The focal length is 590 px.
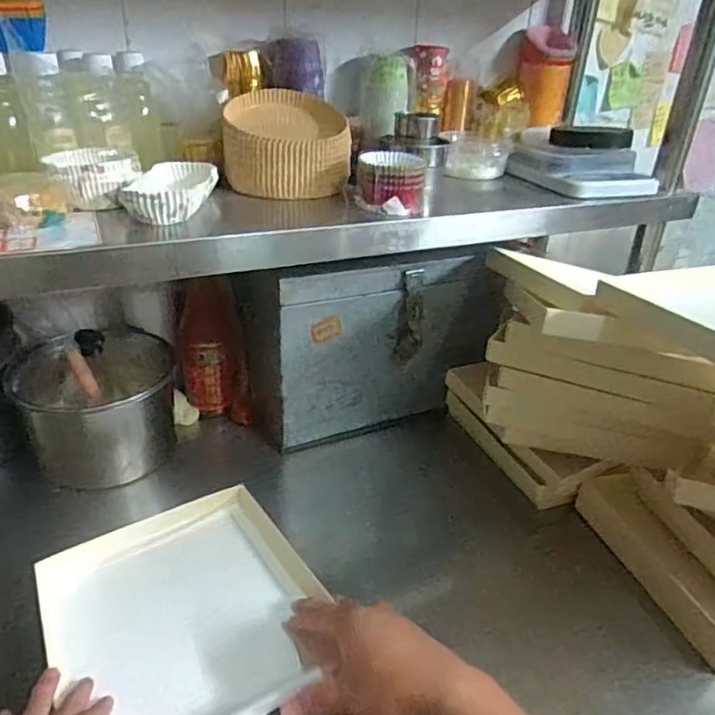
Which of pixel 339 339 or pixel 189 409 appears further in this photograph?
pixel 189 409

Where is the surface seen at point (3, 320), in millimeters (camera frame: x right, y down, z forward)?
(-452, -47, 754)

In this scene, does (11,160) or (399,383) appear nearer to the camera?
(11,160)

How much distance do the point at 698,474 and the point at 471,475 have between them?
308 mm

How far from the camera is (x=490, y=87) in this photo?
900 millimetres

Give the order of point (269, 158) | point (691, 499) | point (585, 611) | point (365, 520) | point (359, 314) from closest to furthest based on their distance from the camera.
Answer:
point (691, 499) → point (585, 611) → point (269, 158) → point (359, 314) → point (365, 520)

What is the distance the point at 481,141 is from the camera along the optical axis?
89.2 centimetres

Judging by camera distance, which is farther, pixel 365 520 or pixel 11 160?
pixel 365 520

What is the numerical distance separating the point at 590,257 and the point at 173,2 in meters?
0.805

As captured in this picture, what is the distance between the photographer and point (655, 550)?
0.598 meters

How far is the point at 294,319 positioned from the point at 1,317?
15.18 inches

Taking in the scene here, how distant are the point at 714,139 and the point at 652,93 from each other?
21.1cm

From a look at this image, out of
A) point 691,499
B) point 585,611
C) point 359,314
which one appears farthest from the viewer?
point 359,314

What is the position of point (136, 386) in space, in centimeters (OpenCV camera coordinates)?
(-30.4, 4.1, 81.3)

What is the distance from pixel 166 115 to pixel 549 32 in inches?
23.86

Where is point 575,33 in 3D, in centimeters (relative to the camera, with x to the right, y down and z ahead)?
(33.8, -50.3, 91.3)

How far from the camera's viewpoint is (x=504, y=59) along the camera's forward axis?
899 millimetres

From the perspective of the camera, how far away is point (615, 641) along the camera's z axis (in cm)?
57.0

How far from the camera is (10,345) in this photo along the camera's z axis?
759 mm

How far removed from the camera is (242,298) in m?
0.800

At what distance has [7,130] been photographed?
2.044 ft

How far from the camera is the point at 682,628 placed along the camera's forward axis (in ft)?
1.887

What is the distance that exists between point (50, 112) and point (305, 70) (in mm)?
306
